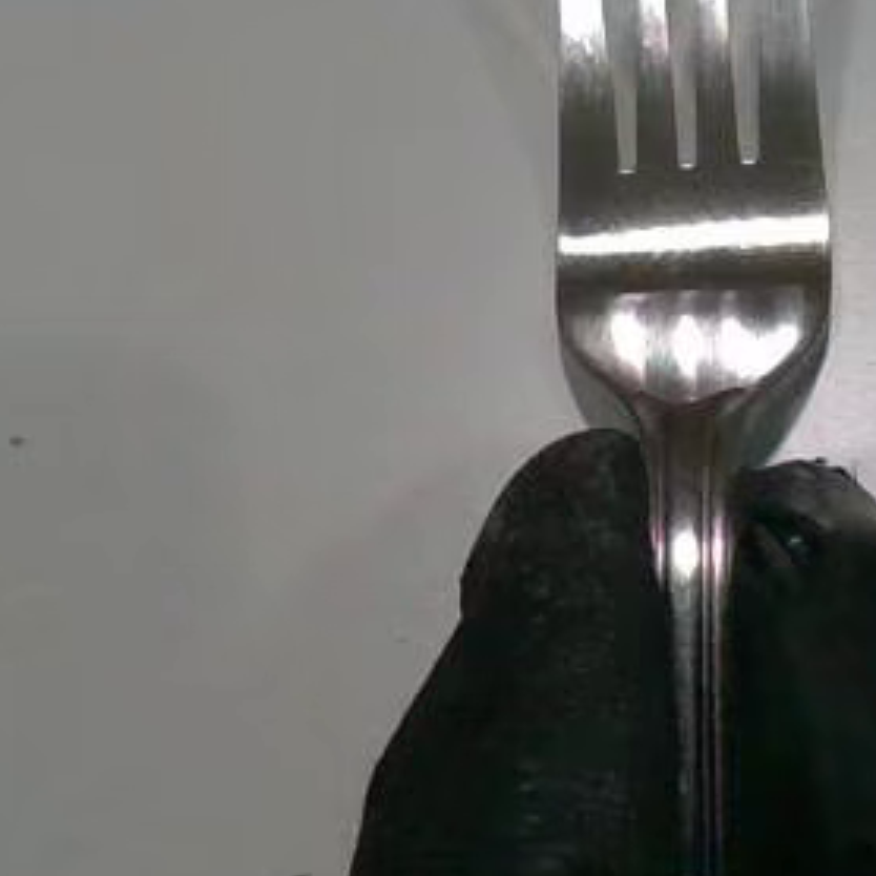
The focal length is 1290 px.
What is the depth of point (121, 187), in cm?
13.4
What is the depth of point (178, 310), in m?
0.127
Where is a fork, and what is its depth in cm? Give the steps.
Position in the image: (694, 259)
Edge pixels: (559, 324), (827, 324)
Size in pixels = 827 - 559 = 268 px
Actual size ~ 2.3 cm
Depth = focal length * actual size / size in pixels = 1290 * 2.3 / 268 = 11.1 cm
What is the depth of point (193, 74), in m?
0.139
